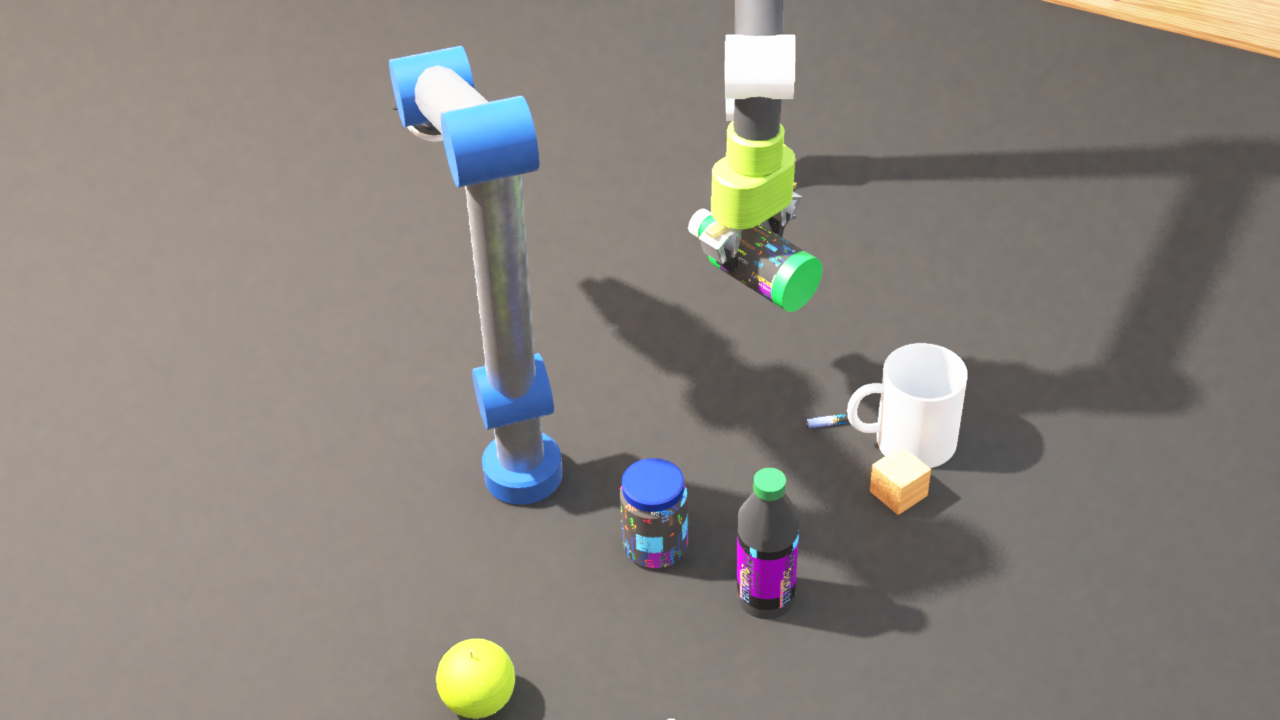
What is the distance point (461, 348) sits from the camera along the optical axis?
6.138ft

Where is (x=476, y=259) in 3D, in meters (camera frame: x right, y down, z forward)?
(-0.151, -0.093, 1.442)

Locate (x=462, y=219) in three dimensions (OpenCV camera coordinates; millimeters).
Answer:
(-234, -185, 2050)

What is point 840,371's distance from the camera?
1.819 meters

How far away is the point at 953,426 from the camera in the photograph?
1677 mm

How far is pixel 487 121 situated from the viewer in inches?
51.71

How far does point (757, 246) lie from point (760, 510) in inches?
11.50

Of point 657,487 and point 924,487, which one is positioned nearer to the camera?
point 657,487

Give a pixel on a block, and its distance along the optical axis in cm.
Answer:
[900,480], 163.6 cm

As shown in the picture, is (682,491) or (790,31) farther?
(790,31)

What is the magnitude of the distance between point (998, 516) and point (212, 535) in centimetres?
84.0

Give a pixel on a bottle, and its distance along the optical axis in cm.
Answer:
[769,264], 159.5 cm

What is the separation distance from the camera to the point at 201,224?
2062 mm

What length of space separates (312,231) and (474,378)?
0.530 metres

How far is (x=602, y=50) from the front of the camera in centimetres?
233.1

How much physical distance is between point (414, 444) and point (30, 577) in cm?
42.6

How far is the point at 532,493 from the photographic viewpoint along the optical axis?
5.493 feet

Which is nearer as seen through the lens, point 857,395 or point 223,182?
point 857,395

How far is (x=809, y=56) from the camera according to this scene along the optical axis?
2.299m
